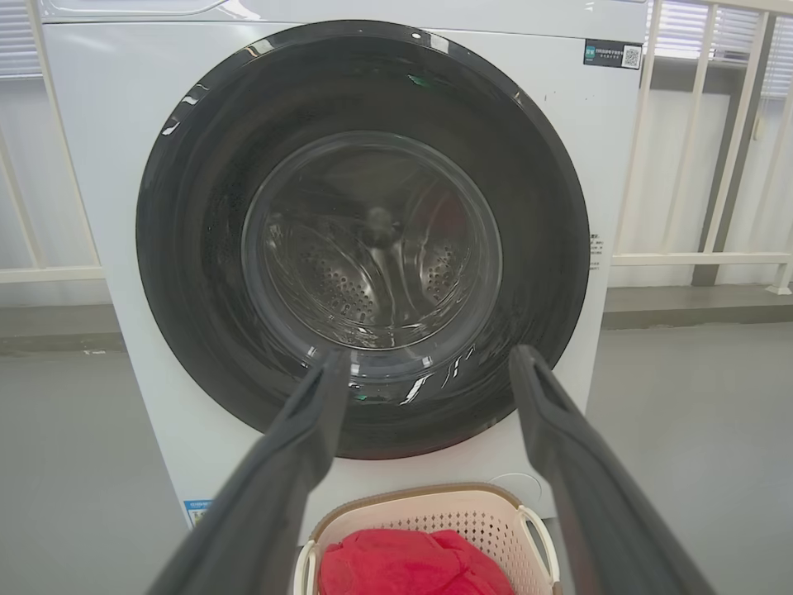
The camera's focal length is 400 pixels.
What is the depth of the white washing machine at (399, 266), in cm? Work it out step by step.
Actual size: about 57.7 cm
Edge pixels: (104, 266), (607, 266)
Size in the image = 607 - 104 = 503 px
Distance from the camera = focal length * actual size / size in the image = 400 * 57.7 / 503 = 45.9 cm
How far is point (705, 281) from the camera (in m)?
1.61
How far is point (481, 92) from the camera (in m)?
0.40
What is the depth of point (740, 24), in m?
1.22
